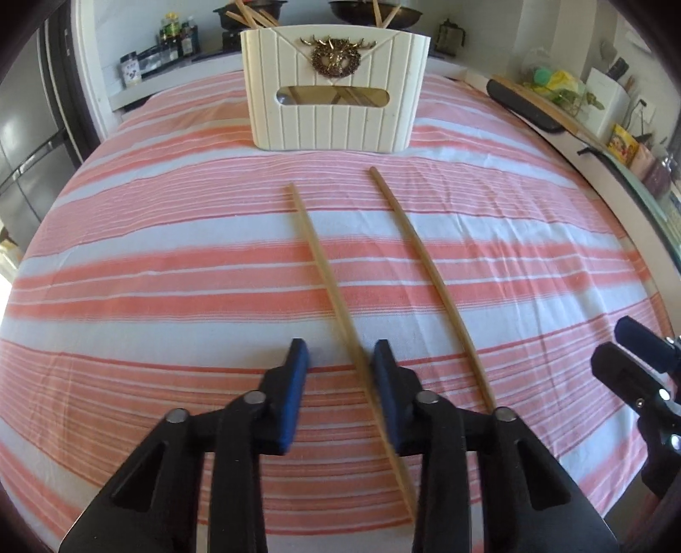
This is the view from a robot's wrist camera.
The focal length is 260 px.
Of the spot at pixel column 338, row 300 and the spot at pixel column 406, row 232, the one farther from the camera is the spot at pixel column 406, row 232.
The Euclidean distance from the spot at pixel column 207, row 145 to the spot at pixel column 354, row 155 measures 161 millimetres.
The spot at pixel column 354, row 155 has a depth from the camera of 223 millimetres.
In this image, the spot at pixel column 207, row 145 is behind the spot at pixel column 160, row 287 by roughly 94 millimetres.
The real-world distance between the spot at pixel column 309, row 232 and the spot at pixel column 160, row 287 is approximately 104 millimetres.
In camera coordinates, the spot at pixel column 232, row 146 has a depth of 229 millimetres.
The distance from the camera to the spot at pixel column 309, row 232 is 167 millimetres.
